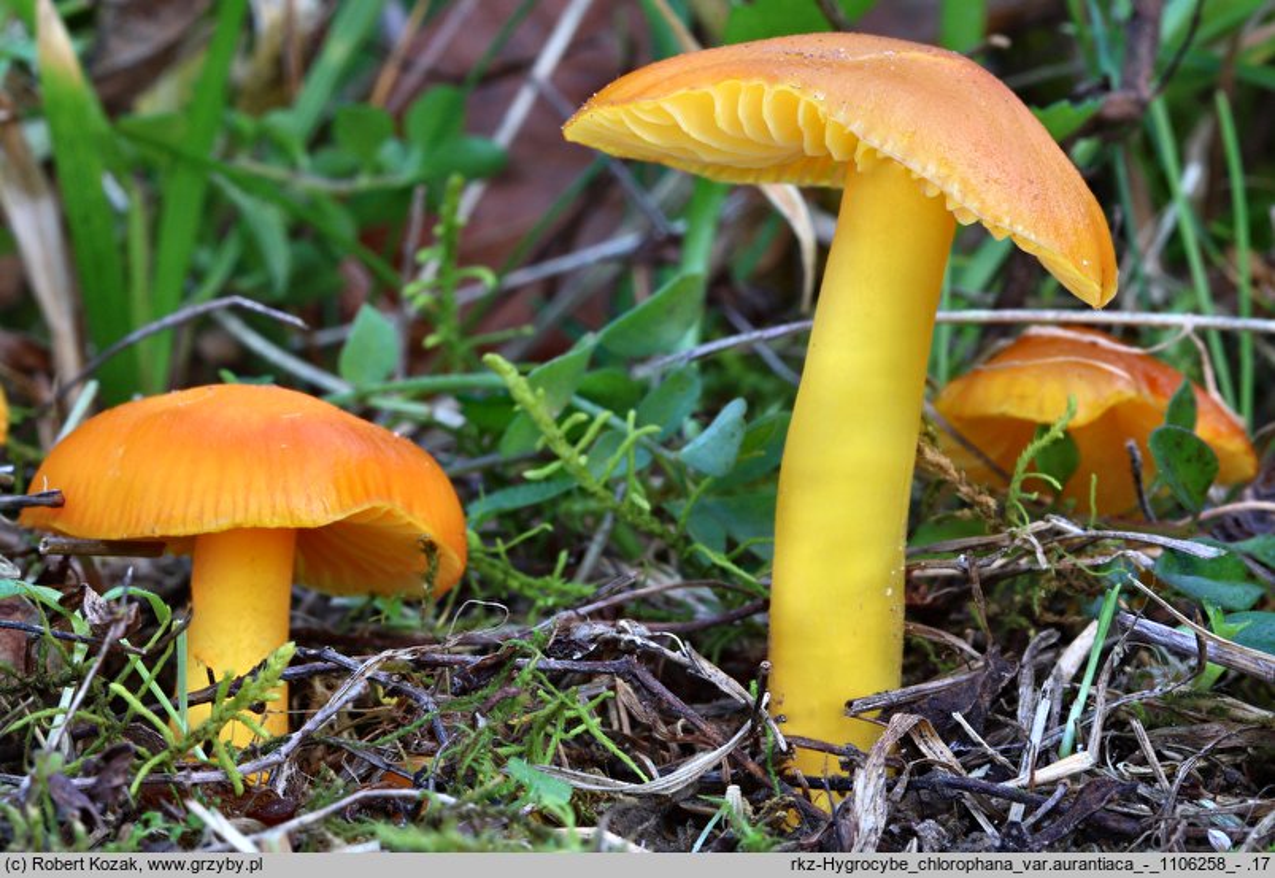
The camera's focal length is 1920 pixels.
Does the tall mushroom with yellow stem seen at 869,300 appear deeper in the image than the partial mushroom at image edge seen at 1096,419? no
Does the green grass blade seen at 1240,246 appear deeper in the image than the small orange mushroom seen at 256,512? yes
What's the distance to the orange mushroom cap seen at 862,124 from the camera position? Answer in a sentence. The orange mushroom cap seen at 862,124 lies at roughly 14.7 cm from the camera.
